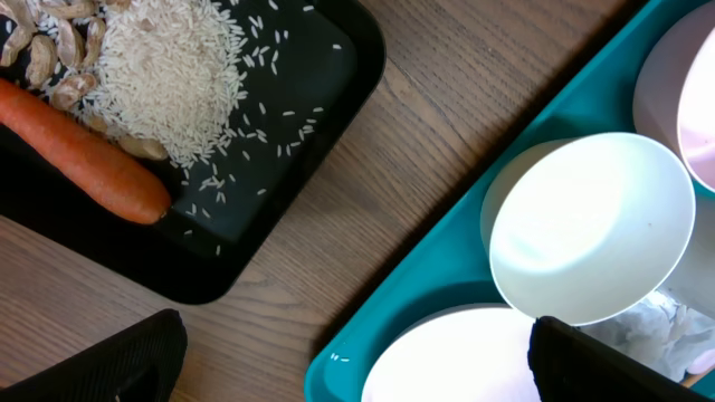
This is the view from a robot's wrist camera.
Input: Going 20 centimetres along the direction the fingers point: short of the carrot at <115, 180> still?
Options: No | Yes
Output: No
Input: Is the white bowl at <592, 230> within a radius of 50 centimetres around the gripper fingertips?
Options: No | Yes
Output: Yes
Input: Say whether the arm needs to shift left or right to align with the black tray at <168, 260>.
Options: left | right
Output: left
